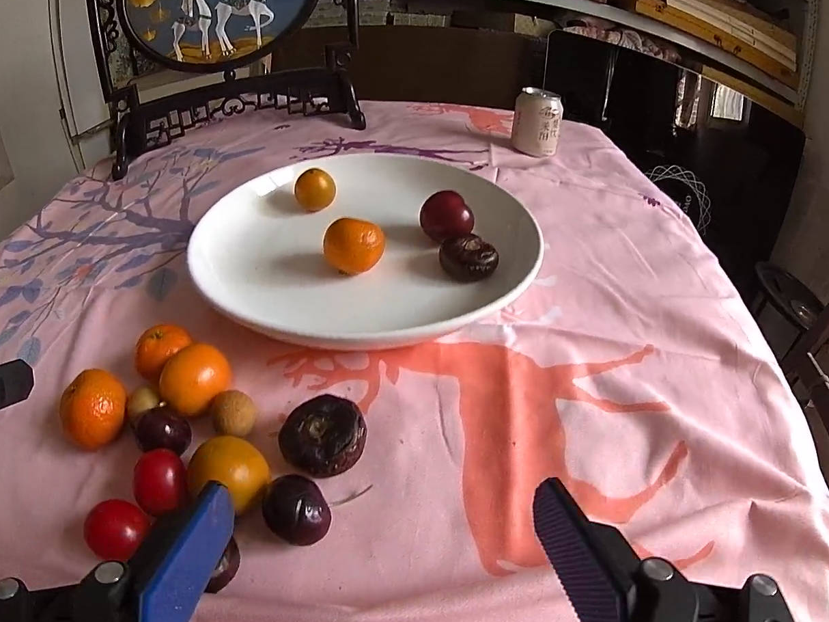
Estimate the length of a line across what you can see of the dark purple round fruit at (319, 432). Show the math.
True size ≈ 3.8 cm
Opposite edges: (287, 416), (361, 453)
Size in pixels = sqrt((361 - 287)^2 + (453 - 416)^2) = 83 px
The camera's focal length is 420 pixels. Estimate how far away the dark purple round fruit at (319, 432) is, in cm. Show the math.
Depth = focal length * true size / size in pixels = 420 * 3.8 / 83 = 19.2 cm
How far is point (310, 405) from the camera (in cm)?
19.5
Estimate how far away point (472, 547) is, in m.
0.167
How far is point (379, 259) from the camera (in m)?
0.295
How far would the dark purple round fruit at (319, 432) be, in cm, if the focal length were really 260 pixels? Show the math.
Depth = focal length * true size / size in pixels = 260 * 3.8 / 83 = 11.9 cm
